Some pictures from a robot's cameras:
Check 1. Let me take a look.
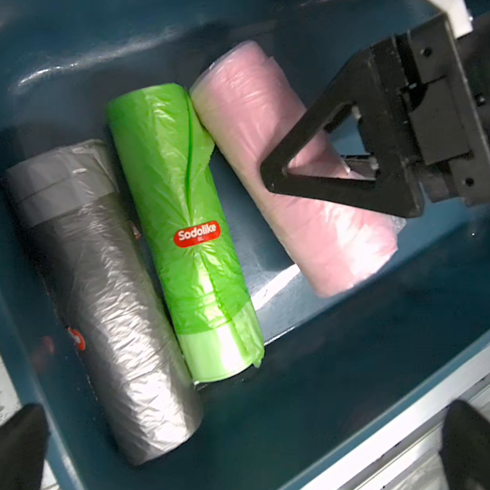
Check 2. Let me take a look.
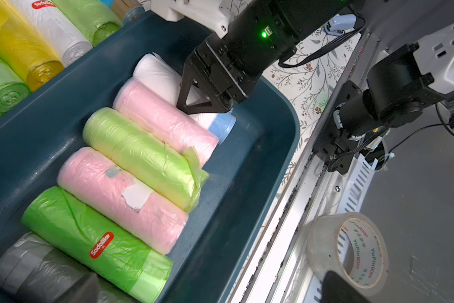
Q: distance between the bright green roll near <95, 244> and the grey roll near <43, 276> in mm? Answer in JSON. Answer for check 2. {"result_mm": 45}
